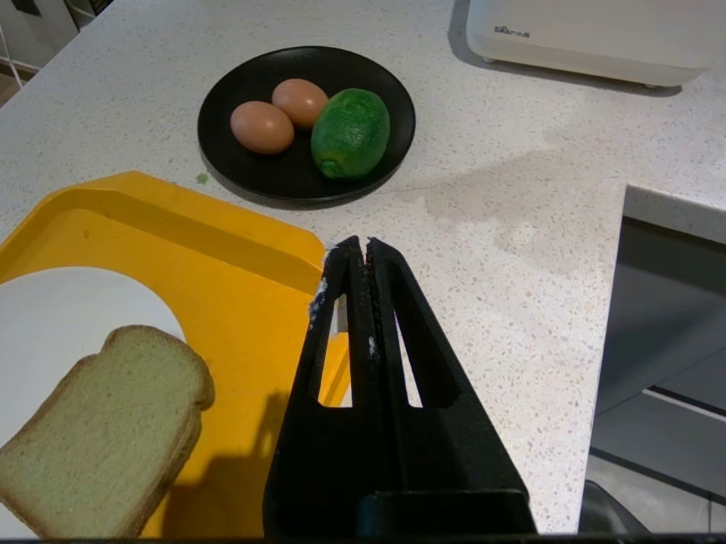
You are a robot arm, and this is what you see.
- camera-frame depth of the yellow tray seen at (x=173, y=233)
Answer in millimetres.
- Approx. 391 mm.
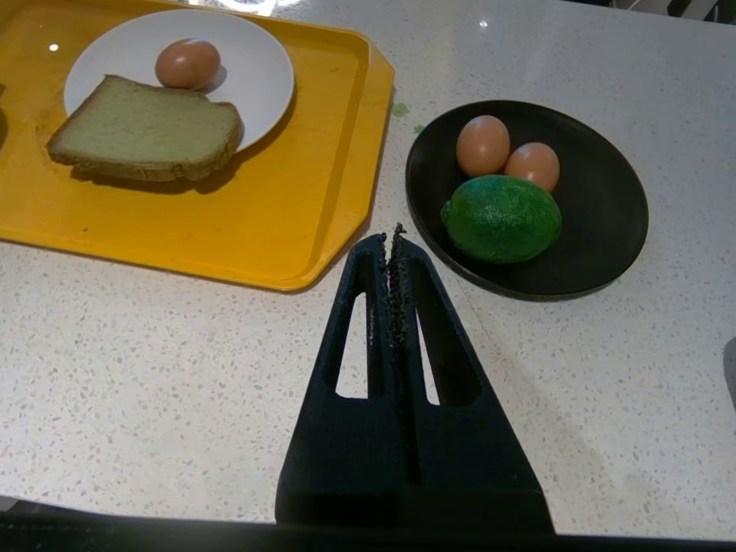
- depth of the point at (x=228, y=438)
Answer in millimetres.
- Approx. 316 mm.
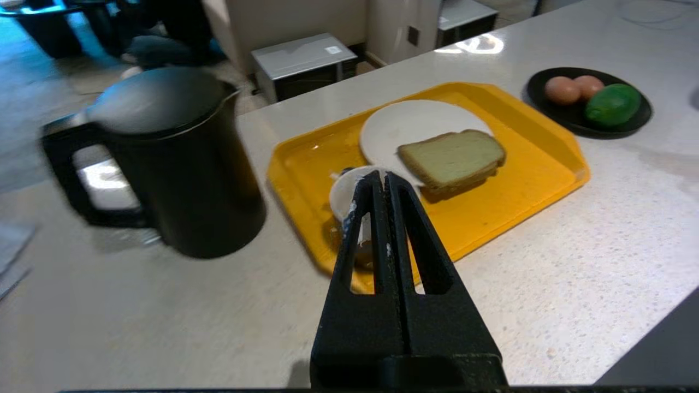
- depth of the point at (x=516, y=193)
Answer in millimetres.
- Approx. 478 mm.
